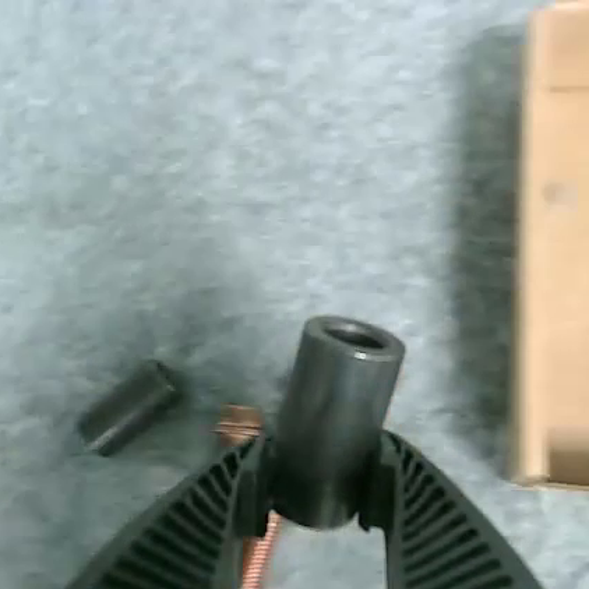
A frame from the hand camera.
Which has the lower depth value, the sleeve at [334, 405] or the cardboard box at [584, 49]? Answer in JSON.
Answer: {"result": "sleeve"}
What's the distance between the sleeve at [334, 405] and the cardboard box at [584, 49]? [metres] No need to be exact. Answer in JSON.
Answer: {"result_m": 0.18}
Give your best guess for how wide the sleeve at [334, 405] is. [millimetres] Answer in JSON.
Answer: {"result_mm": 19}
